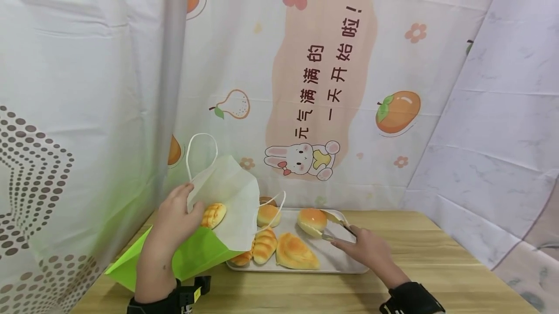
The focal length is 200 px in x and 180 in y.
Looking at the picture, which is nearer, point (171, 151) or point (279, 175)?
point (171, 151)

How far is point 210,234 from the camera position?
36.6cm

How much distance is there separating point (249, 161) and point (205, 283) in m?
0.40

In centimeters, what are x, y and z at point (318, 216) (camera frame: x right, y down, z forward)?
(13.6, 20.9, 63.8)

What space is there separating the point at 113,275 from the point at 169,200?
0.28 m

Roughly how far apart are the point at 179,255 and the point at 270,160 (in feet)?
1.27

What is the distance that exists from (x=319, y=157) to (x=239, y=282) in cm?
44.5

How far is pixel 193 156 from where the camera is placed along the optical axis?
0.71 meters

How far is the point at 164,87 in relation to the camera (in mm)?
556

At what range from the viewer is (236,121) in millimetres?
622

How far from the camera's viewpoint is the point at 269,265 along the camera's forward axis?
52.1cm

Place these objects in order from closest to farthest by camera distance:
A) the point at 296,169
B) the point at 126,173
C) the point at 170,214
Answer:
the point at 170,214
the point at 126,173
the point at 296,169

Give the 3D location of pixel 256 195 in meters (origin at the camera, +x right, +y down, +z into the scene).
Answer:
(-0.054, 0.119, 0.563)

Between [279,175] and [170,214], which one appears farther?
[279,175]

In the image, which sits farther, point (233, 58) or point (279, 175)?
point (279, 175)

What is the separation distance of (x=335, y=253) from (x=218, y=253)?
35.3 cm

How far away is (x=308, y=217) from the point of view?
0.63m

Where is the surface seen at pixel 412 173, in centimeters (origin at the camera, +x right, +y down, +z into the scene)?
(48.8, 6.5, 72.2)

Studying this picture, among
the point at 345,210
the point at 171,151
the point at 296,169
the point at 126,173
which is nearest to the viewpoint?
the point at 126,173

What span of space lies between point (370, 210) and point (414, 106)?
0.45 meters

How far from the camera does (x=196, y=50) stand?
51.5 centimetres

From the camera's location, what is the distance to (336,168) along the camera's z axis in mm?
697

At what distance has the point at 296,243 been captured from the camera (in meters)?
0.54
